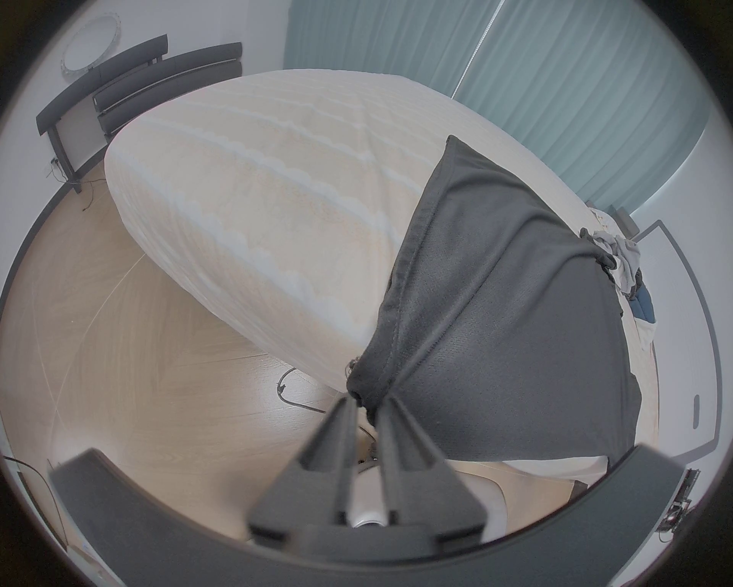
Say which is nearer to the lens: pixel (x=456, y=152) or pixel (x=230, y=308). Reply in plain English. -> It looks like pixel (x=230, y=308) is nearer.
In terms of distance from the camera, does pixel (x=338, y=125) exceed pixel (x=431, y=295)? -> Yes
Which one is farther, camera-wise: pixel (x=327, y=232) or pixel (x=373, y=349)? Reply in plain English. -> Pixel (x=327, y=232), by depth.
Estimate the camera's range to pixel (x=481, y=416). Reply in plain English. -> I'd say 10.4 cm.
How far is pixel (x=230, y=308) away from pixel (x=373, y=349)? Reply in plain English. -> Somewhere around 16.3 cm.
